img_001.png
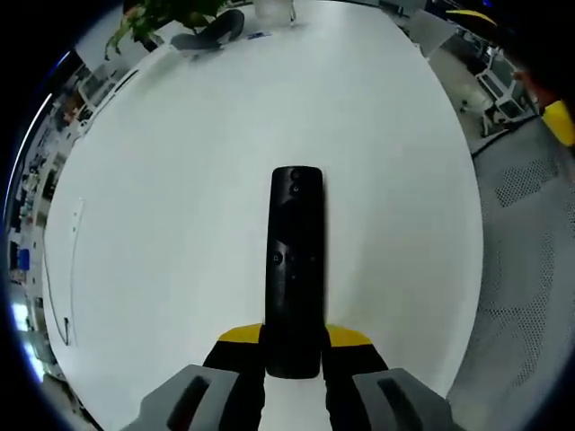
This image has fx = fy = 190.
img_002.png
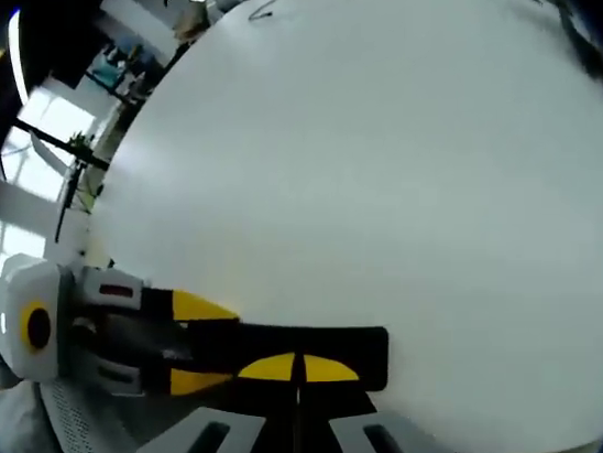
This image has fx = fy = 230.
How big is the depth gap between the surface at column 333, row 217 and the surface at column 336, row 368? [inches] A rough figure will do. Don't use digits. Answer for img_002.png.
Three inches.
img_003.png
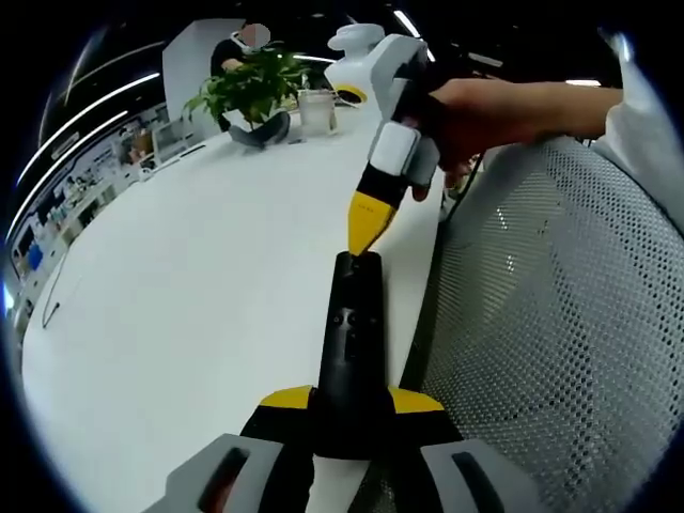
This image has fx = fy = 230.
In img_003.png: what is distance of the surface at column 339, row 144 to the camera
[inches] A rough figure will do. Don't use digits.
Eighteen inches.
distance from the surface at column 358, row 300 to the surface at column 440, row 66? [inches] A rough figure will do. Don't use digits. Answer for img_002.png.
Nine inches.
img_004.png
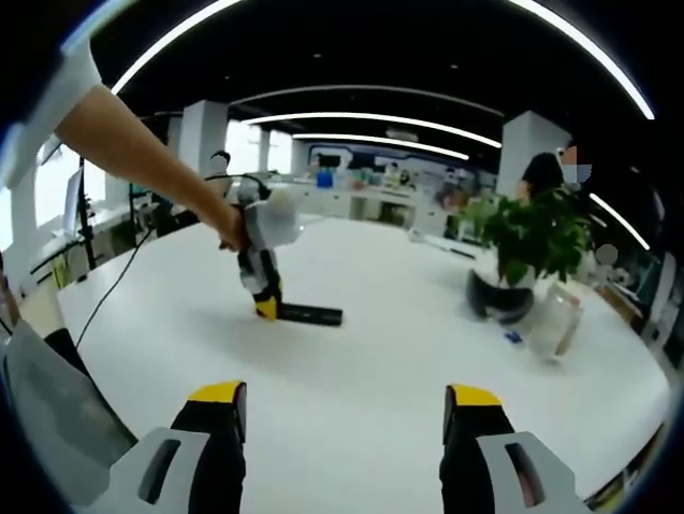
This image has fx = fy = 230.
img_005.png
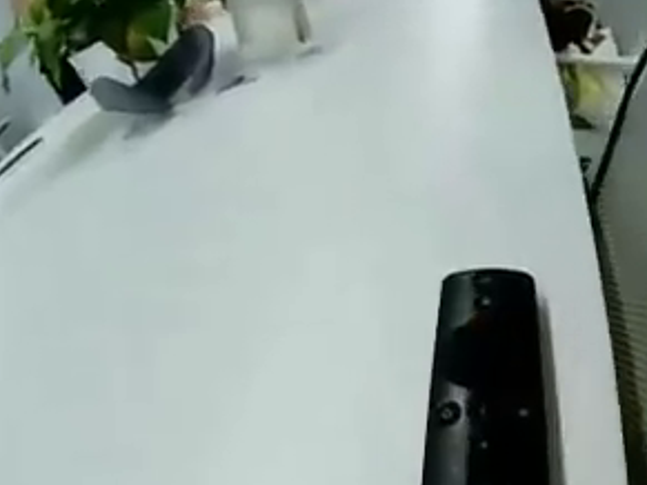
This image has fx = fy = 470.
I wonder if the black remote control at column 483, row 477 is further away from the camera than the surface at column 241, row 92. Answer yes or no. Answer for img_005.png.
No.
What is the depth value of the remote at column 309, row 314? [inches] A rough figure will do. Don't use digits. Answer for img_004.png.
Fifteen inches.
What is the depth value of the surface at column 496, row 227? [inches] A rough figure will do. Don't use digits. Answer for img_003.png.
Six inches.
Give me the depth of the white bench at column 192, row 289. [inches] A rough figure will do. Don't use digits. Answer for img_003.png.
Seven inches.
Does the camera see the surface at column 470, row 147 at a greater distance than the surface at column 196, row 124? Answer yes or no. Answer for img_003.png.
No.
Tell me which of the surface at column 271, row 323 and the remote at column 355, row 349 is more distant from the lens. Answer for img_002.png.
The surface at column 271, row 323.
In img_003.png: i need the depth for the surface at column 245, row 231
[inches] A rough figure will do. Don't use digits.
Nine inches.
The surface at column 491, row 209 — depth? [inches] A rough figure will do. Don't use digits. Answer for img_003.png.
Six inches.
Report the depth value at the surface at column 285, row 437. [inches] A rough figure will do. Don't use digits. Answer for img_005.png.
Six inches.
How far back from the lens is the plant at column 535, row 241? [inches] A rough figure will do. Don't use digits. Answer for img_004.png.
Fourteen inches.
